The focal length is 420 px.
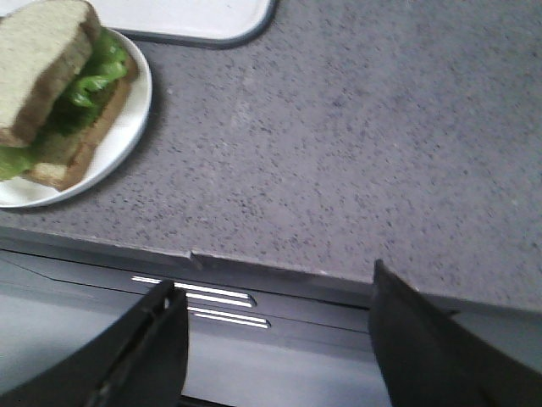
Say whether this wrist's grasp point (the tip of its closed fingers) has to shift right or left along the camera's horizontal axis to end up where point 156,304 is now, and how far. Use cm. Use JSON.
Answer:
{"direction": "left", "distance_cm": 2.9}

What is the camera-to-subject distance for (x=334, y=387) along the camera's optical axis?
96.3 centimetres

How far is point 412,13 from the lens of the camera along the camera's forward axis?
1.231ft

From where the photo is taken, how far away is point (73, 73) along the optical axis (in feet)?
0.998

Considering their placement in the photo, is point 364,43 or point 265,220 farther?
point 364,43

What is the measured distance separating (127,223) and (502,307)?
264 mm

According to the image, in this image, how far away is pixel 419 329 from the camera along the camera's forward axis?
83 millimetres

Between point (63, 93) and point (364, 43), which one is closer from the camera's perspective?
point (63, 93)

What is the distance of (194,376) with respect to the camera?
1.001m

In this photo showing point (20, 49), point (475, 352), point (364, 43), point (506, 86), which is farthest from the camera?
point (364, 43)

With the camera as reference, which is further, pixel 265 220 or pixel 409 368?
pixel 265 220

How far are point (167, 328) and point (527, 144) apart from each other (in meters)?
0.311

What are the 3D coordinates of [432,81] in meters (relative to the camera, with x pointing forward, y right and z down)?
(0.342, 0.134, -0.091)

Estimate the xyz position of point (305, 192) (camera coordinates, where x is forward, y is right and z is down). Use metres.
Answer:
(0.312, 0.028, -0.001)

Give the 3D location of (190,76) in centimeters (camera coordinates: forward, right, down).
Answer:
(36.9, -6.9, -10.3)

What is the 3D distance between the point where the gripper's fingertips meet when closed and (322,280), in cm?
18.5

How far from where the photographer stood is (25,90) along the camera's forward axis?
28.1 cm

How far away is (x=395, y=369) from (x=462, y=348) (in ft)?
0.083

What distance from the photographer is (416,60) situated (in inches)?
13.90

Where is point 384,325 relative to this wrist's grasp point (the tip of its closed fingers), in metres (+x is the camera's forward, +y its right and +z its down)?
(-0.014, 0.025, 0.000)

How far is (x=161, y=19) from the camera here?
0.393 m

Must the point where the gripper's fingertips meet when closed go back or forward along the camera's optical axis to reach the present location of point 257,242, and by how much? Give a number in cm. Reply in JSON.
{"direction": "forward", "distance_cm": 18.3}

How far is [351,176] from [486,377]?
25.3 cm

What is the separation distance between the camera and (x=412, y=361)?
8.6 centimetres

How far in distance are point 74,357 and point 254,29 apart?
1.143ft

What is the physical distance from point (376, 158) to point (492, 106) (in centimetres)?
10.1

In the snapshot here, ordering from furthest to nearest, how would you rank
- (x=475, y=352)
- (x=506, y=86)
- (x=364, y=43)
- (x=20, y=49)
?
(x=364, y=43)
(x=506, y=86)
(x=20, y=49)
(x=475, y=352)
